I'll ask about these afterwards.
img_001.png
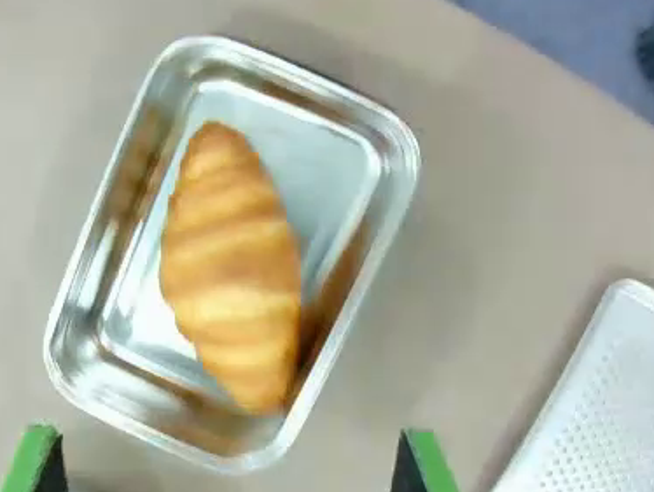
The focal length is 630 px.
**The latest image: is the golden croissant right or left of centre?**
Left.

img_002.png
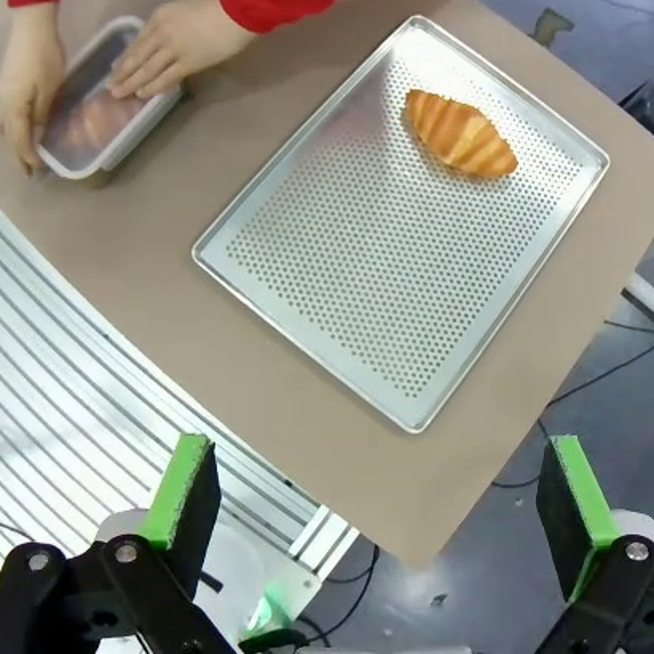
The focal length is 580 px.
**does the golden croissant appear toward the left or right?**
Right.

